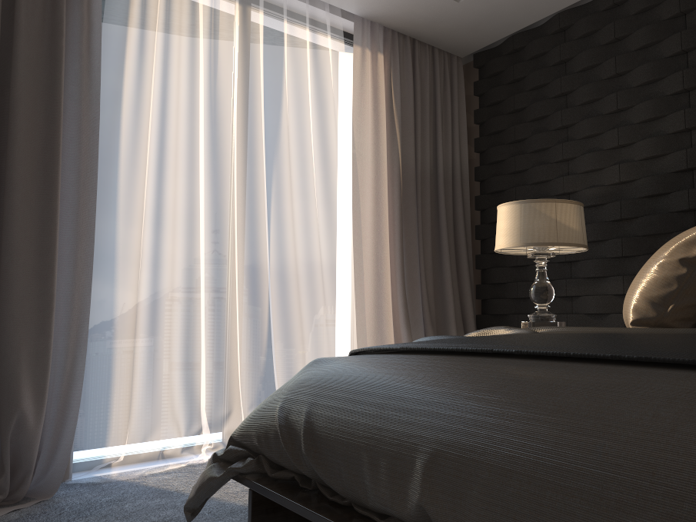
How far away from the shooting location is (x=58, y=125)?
2903 millimetres

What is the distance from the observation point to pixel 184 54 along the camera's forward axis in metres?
3.41

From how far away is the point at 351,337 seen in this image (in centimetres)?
397

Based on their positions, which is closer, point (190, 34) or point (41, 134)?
point (41, 134)

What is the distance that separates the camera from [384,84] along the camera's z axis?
416 centimetres

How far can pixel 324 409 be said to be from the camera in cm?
162

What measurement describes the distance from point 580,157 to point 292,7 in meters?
1.83

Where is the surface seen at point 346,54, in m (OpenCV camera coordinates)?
(-0.01, -1.41, 4.59)

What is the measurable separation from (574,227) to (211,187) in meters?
1.80

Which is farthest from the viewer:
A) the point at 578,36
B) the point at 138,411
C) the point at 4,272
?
the point at 578,36

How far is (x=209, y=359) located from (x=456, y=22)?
97.2 inches

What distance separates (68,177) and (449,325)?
2311 millimetres

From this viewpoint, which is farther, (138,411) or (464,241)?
(464,241)

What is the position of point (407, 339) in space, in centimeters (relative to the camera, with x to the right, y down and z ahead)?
(35, 46, 399)

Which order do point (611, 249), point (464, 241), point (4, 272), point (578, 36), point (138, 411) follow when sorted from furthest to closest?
point (464, 241), point (578, 36), point (611, 249), point (138, 411), point (4, 272)

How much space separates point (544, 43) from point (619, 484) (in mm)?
3613

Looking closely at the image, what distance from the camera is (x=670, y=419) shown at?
895mm

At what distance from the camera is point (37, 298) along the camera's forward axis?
110 inches

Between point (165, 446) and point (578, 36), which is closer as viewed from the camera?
point (165, 446)

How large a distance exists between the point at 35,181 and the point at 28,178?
0.10 feet

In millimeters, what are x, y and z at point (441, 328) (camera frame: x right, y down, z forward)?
(598, 433, 4292)

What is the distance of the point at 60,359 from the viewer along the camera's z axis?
9.41 ft

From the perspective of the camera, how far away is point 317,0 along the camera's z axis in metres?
3.93
